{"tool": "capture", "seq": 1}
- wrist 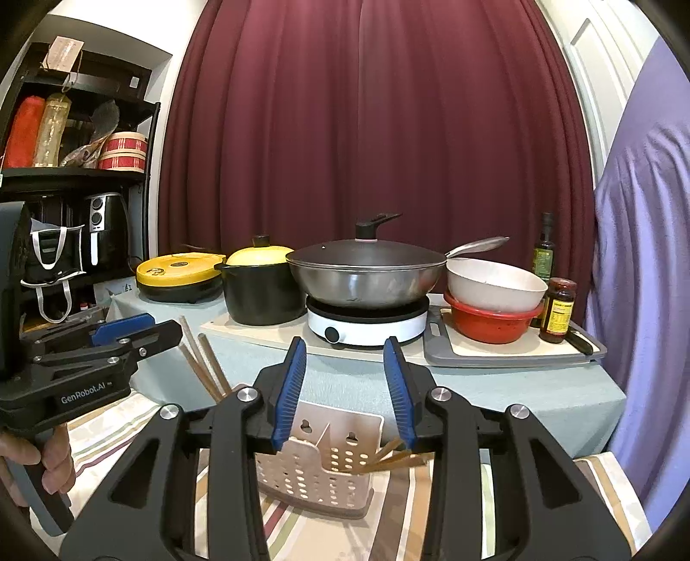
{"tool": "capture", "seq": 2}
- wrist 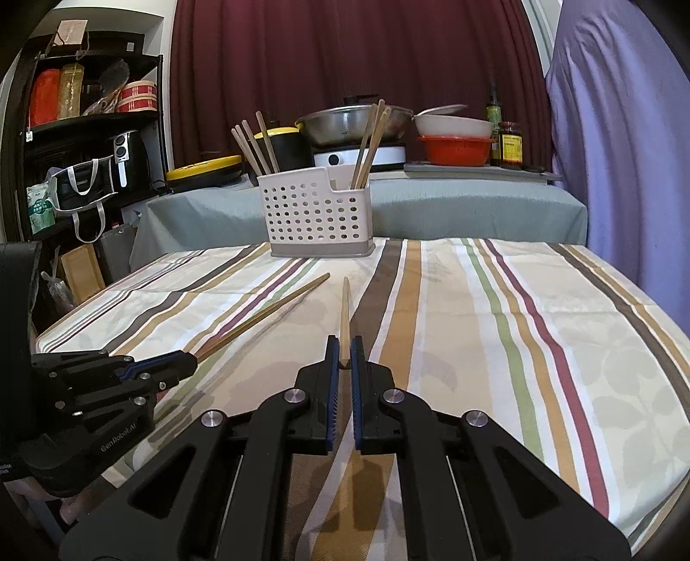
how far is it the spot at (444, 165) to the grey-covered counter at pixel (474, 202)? 14.0 centimeters
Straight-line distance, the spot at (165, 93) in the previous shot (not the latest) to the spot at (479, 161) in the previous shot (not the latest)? 143.9 centimeters
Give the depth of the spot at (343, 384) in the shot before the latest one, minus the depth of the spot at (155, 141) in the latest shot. -51.7 centimeters
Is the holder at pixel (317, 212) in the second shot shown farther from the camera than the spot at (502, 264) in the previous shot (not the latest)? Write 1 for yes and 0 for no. 0
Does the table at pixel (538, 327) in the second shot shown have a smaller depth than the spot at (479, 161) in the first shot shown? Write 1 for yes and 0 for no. 1
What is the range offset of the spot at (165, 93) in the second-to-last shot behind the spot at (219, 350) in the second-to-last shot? 33.2 centimeters
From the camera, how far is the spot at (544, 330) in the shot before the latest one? 43.9 centimeters
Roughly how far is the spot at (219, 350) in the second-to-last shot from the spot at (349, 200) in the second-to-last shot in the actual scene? 64.7 centimeters
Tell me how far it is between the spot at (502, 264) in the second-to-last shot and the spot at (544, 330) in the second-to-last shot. 19.4 centimeters
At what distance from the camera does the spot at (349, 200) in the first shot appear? 90.3 centimeters
